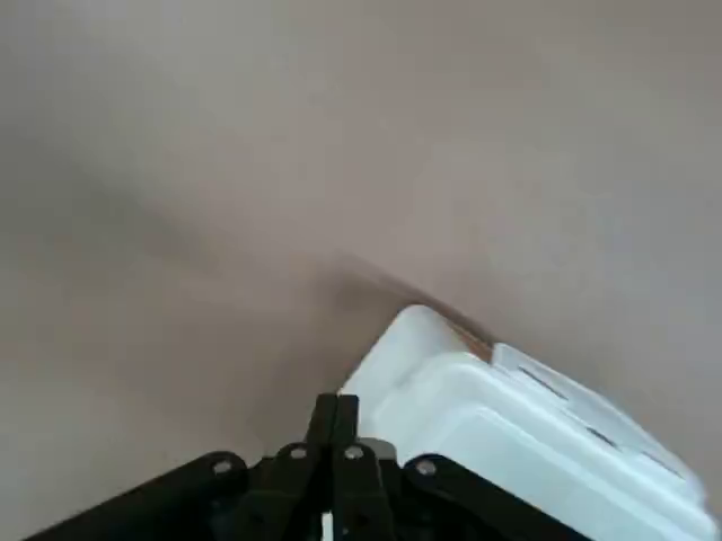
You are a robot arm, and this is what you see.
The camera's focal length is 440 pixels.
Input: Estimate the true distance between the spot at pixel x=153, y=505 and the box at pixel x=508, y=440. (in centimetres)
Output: 17.3 cm
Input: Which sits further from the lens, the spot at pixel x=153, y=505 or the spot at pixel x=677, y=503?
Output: The spot at pixel x=677, y=503
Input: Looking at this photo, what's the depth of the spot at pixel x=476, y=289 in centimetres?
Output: 33.4 cm
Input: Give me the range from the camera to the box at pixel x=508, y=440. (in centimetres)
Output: 21.4 cm
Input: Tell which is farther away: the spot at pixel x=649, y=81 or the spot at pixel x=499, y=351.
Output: The spot at pixel x=649, y=81
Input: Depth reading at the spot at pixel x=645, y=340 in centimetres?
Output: 35.8 cm
